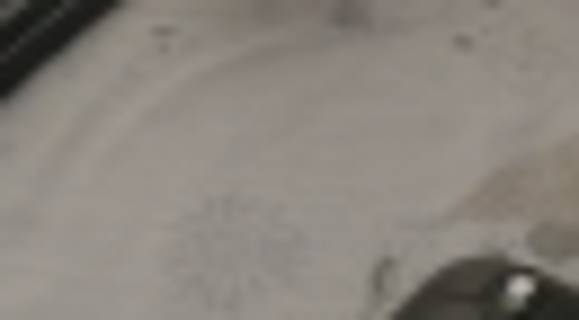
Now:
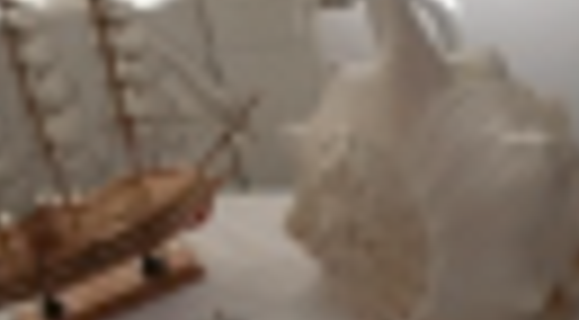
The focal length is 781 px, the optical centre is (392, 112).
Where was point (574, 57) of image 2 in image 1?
out of view
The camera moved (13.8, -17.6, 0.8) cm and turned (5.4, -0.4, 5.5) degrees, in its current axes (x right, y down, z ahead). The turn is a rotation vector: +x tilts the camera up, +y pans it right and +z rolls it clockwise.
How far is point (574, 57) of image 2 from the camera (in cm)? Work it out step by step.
Same point in image 1: out of view, so can't triangulate
Depth by eye: about 78.2 cm
